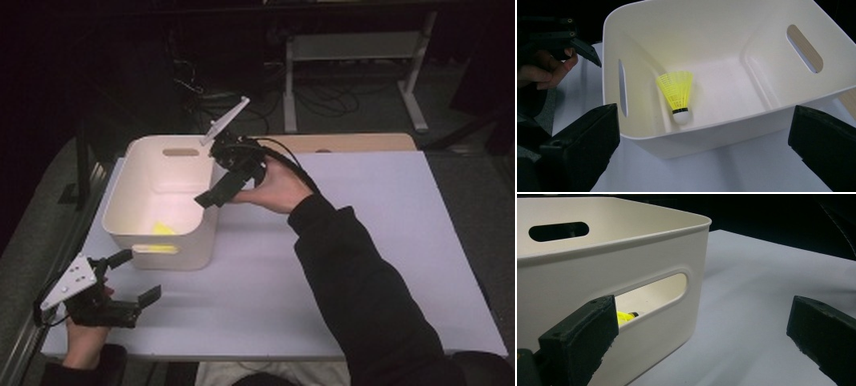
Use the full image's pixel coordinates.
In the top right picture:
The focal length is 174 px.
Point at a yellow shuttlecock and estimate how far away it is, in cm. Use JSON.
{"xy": [677, 94], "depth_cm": 29.2}
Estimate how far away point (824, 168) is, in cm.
7.1
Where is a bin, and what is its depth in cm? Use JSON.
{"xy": [725, 51], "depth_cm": 34.1}
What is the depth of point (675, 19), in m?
0.263
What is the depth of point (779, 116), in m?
0.171
